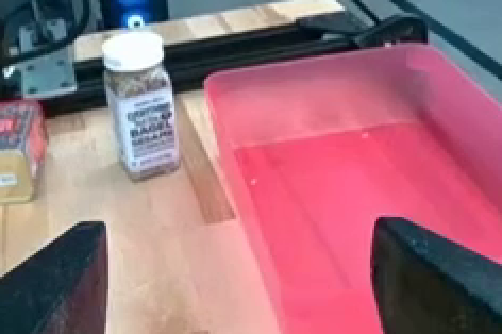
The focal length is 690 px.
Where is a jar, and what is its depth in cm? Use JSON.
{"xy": [132, 52], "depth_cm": 51.4}
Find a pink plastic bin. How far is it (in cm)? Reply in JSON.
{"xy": [364, 135], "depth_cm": 60.3}
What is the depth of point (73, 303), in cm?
8.1
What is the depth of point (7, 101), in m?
0.650
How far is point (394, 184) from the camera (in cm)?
54.0
